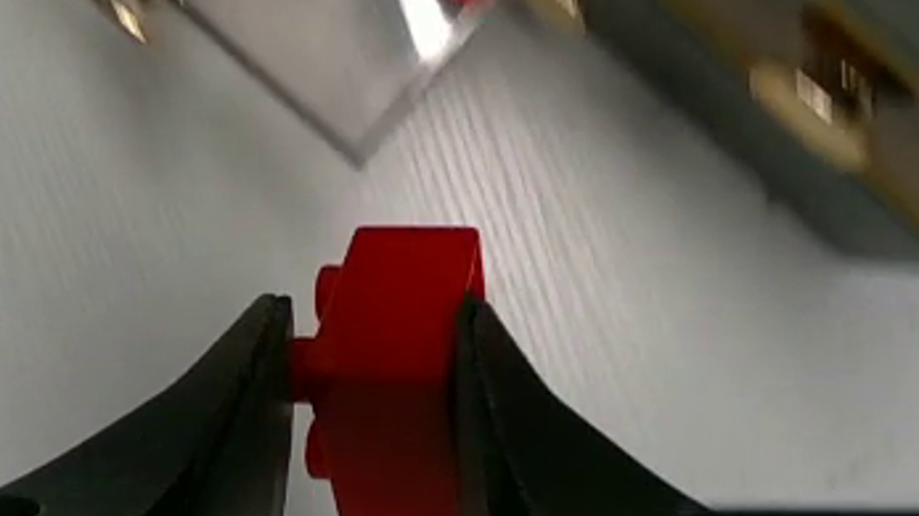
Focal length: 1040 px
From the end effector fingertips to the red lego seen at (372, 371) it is 1.6 centimeters.
